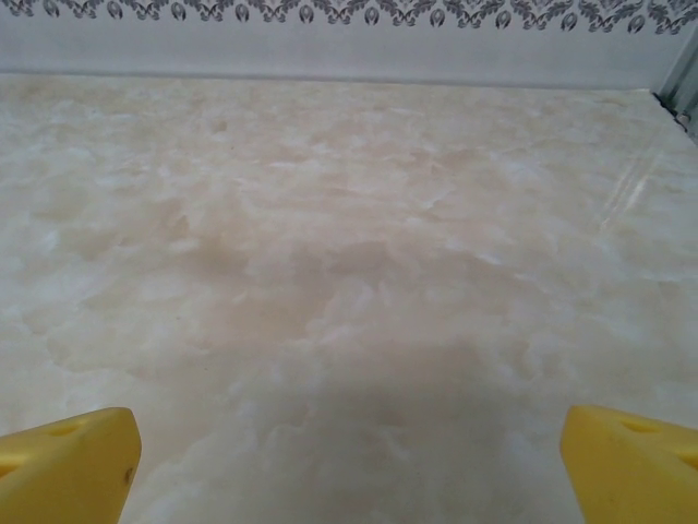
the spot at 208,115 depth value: 34.6 centimeters.
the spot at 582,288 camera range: 23.0 centimeters.
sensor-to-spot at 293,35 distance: 38.7 centimeters.
